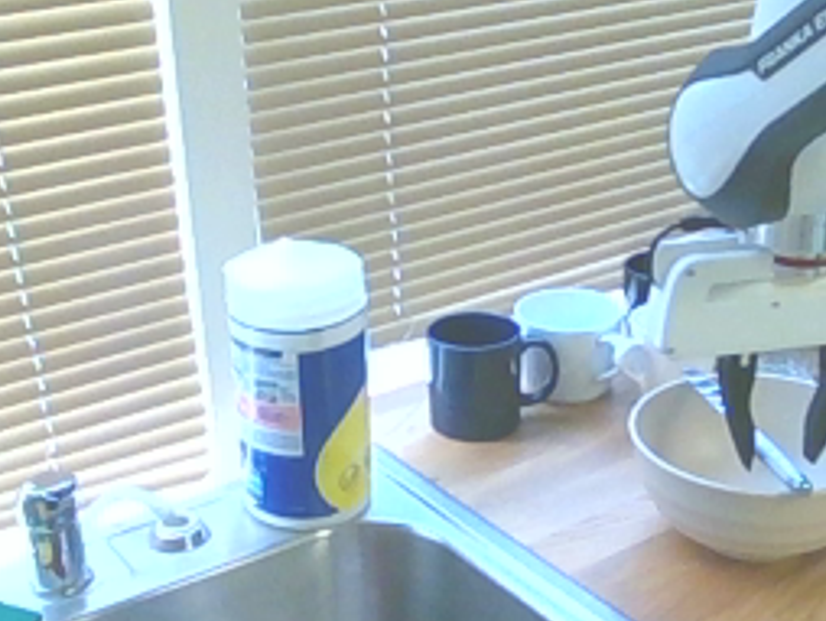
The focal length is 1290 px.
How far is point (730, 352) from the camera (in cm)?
86.9
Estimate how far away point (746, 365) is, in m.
0.874
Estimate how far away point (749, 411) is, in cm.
88.9
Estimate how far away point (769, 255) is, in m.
0.835
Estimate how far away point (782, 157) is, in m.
0.656
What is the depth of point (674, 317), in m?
0.845
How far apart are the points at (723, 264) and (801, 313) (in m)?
0.069
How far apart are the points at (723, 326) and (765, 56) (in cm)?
25.1
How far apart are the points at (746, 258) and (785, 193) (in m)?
0.154
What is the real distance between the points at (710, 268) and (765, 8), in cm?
16.5
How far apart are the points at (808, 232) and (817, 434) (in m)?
0.178
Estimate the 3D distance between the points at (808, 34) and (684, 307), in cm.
26.3
